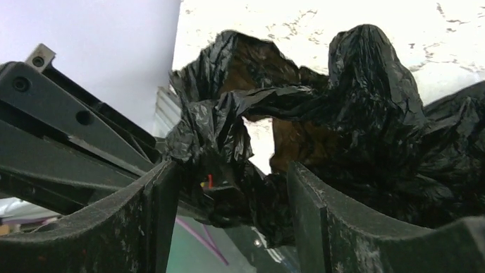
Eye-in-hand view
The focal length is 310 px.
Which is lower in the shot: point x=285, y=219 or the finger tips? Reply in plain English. Point x=285, y=219 is lower in the shot.
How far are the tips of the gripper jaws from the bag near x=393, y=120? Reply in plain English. The straight-line distance between the gripper tips and the bag near x=393, y=120 is 9.4 centimeters.
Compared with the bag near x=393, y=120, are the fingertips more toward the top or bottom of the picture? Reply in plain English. The fingertips are nearer the bottom of the picture than the bag near x=393, y=120.
